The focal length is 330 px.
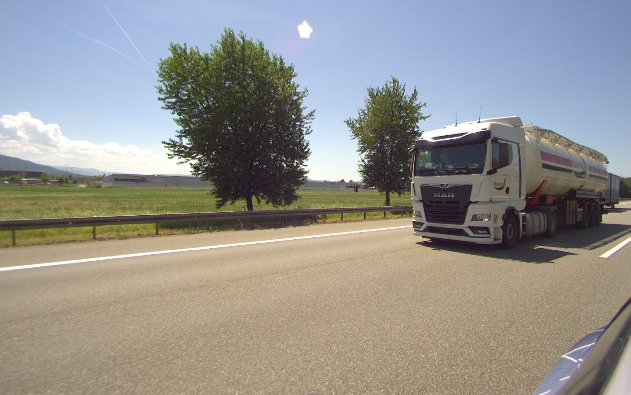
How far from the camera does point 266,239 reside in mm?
10736

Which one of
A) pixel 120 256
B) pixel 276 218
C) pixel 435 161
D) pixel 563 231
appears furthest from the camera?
pixel 276 218

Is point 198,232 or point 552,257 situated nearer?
point 552,257

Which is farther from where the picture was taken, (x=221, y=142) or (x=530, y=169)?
(x=221, y=142)

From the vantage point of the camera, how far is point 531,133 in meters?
11.1

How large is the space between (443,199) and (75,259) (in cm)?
984

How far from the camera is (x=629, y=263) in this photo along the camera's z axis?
23.0 ft

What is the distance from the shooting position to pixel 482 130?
8.95 metres

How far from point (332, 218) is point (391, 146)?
542 inches

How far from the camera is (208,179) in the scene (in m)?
21.3

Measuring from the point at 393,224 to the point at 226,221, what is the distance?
26.6 feet

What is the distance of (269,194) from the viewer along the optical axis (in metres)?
21.3

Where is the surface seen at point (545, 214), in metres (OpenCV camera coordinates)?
(7.88, 0.67, 10.97)

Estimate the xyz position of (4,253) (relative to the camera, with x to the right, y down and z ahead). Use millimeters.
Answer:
(-7405, 1390, 7865)

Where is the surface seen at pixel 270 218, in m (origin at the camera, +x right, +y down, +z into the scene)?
(-2.21, 1.28, 17.88)

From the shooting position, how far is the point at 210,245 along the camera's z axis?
31.4 ft

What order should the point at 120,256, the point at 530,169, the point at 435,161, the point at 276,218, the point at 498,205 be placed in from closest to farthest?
the point at 120,256 → the point at 498,205 → the point at 435,161 → the point at 530,169 → the point at 276,218

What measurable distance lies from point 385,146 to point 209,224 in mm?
19506

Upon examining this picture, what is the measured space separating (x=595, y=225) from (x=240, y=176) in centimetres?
1817

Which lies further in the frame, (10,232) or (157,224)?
(157,224)

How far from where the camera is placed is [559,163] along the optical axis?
1170 cm

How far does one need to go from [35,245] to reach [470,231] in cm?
1203

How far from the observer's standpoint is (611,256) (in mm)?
7756
